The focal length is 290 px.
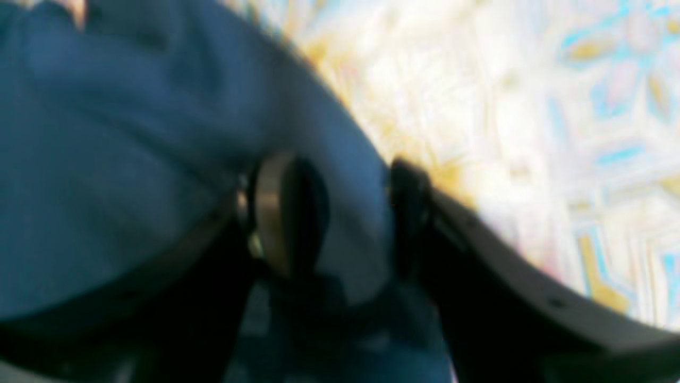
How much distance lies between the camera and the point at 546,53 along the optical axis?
108 mm

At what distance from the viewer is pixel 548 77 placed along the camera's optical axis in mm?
108

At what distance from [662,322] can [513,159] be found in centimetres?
7.7

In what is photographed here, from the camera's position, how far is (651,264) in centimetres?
10.2

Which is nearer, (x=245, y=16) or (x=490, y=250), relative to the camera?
(x=490, y=250)

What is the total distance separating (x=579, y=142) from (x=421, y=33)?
7.2 cm

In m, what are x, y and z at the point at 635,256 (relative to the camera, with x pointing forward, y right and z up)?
(0.102, 0.106, -0.023)

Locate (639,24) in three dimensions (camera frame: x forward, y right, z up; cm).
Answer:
(10.2, 10.7, 6.0)

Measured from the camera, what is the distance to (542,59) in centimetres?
10.8

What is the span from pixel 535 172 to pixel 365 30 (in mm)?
87

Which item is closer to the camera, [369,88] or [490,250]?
[490,250]

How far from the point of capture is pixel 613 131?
0.10 metres

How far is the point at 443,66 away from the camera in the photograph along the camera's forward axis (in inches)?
4.51

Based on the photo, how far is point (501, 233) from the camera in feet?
0.36

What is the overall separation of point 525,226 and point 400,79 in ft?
0.24

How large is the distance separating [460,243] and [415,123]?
0.197ft

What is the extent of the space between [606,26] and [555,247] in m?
0.08

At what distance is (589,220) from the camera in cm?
10.5

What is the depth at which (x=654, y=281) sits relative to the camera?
0.333ft

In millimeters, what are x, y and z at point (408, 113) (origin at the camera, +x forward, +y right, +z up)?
(117, 27, 32)
